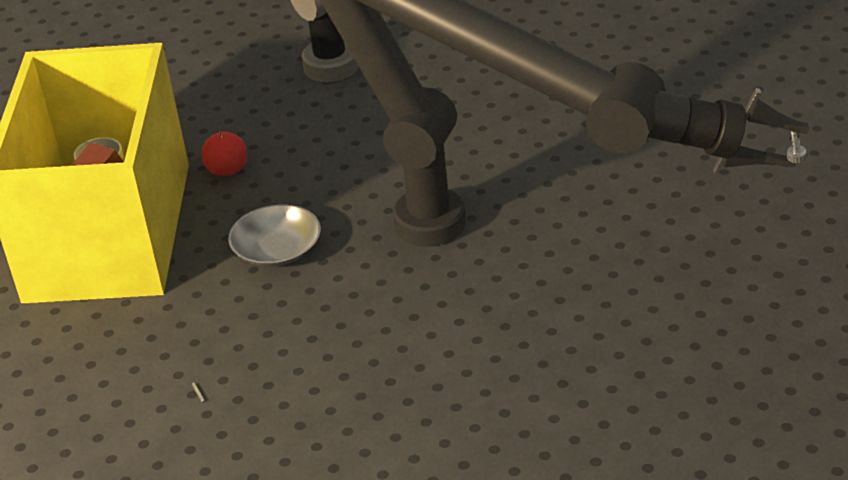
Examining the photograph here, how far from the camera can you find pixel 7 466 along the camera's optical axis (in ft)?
6.596

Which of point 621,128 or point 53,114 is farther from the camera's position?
point 53,114

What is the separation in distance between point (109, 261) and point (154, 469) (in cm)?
34.6

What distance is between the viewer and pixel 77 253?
219.4 centimetres

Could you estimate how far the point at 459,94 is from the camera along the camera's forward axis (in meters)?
2.558

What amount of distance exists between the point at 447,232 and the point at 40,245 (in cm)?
55.6

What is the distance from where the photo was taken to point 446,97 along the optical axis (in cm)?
220.2

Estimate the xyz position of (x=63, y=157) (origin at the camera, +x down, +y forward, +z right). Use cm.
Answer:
(-12.5, 244.9, -54.5)

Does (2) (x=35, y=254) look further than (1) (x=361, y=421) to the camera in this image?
Yes

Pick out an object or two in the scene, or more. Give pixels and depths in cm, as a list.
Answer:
- bolt (796,150): 199.8 cm

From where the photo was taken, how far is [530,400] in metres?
2.024

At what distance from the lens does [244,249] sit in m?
2.287

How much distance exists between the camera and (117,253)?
219.3 cm

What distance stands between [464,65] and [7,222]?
81.6 cm

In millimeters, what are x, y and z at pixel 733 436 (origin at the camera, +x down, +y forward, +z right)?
(236, 1949, 372)

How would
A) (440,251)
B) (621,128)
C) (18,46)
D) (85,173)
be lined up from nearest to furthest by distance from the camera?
(621,128) → (85,173) → (440,251) → (18,46)

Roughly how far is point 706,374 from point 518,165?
51.0cm

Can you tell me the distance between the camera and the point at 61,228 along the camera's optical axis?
2166 mm
